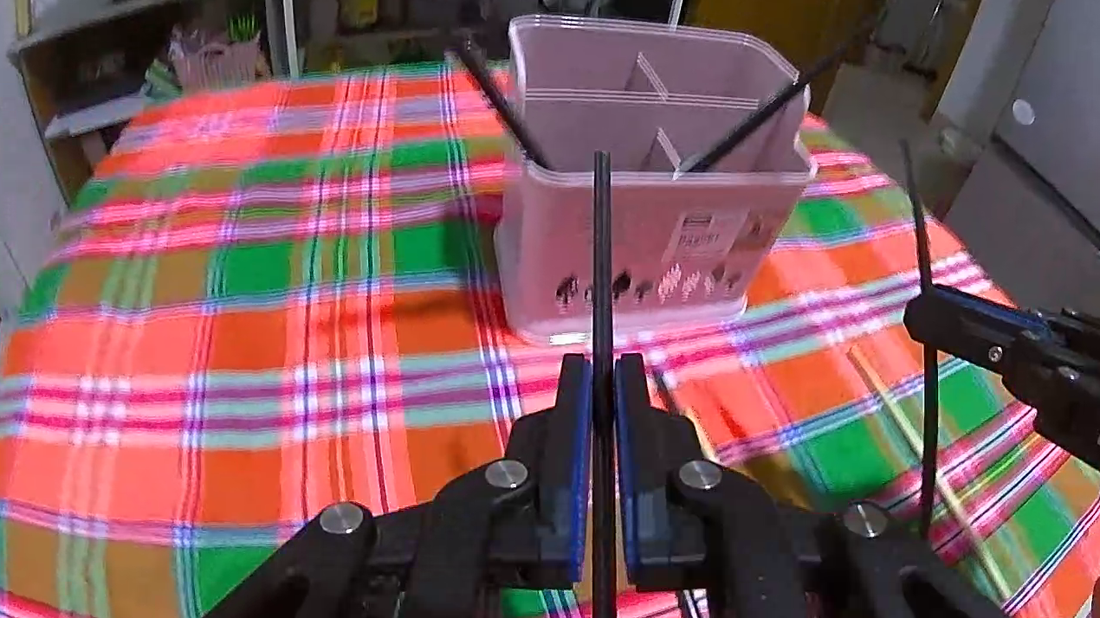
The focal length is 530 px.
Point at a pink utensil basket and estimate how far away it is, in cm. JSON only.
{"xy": [653, 96], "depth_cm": 25.3}
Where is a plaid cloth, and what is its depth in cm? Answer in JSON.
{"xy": [263, 327], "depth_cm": 24.4}
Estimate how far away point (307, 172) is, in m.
0.348
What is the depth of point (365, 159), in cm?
37.2
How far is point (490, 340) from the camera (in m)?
0.273
